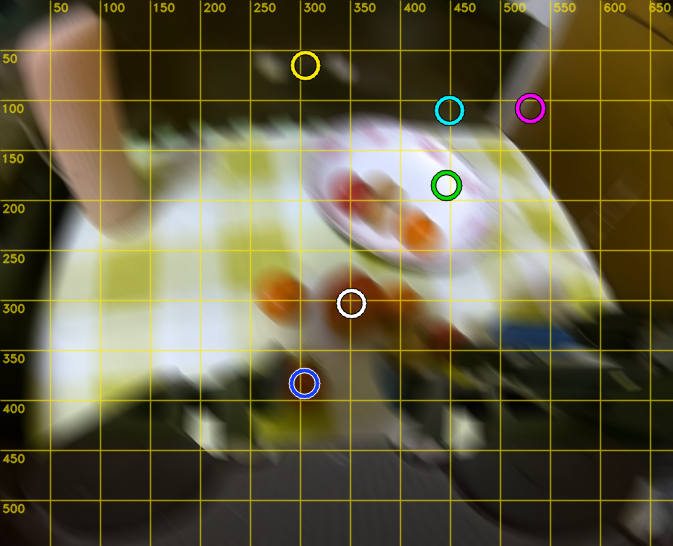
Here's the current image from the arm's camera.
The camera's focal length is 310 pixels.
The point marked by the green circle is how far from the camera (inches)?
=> about 12 inches
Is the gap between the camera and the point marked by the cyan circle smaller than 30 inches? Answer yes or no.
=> yes
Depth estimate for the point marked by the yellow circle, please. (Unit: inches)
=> about 10 inches
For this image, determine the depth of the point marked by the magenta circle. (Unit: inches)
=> about 28 inches
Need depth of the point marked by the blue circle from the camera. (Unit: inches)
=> about 7 inches
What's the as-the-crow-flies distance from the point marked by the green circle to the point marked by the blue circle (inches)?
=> about 10 inches
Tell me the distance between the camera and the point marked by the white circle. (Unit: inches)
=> about 8 inches
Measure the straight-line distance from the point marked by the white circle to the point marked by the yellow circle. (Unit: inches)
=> about 9 inches
